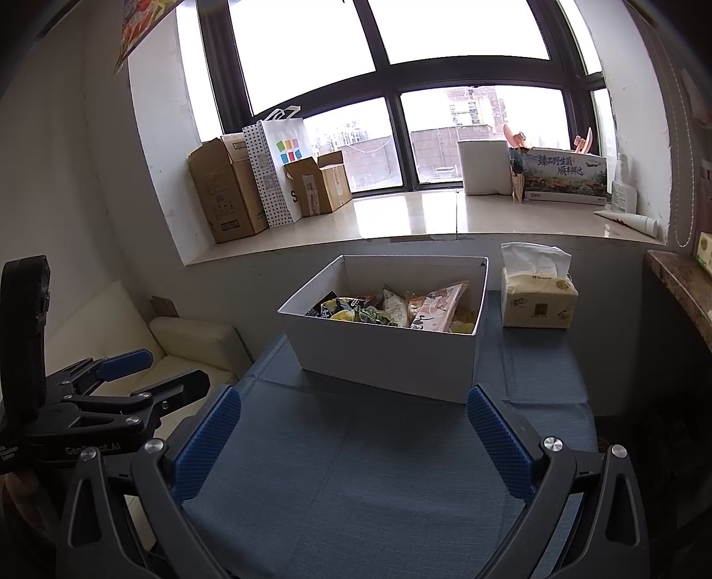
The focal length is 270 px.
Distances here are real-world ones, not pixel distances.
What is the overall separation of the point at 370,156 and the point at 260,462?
109.1cm

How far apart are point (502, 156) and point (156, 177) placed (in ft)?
3.78

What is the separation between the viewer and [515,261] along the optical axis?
0.41 metres

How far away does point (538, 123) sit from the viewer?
2.182 ft

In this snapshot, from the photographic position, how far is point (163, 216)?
774 mm

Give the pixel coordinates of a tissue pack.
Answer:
[536,302]

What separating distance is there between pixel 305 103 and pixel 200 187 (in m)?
0.56

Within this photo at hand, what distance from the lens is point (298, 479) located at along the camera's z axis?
289 mm

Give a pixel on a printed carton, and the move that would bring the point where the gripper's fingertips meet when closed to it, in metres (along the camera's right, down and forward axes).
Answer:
(563, 175), offset (0.613, -0.419, 0.412)

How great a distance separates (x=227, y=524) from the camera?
23.6 cm

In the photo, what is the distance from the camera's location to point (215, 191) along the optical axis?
86.2 cm

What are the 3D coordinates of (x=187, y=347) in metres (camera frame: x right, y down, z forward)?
(-0.699, 0.165, 1.014)

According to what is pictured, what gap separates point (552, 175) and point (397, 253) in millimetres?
548

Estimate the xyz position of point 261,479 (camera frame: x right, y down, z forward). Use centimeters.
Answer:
(-11.6, 22.3, 29.4)

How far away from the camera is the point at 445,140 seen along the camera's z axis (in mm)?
859

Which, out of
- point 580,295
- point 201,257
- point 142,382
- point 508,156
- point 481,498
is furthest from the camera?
point 142,382

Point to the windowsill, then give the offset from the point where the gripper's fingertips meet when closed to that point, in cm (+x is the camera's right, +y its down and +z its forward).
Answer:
(401, 214), offset (13.4, -28.7, 56.4)

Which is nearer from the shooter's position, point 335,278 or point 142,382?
point 335,278

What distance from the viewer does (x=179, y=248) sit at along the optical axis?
85.2 cm

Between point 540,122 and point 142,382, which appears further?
point 142,382
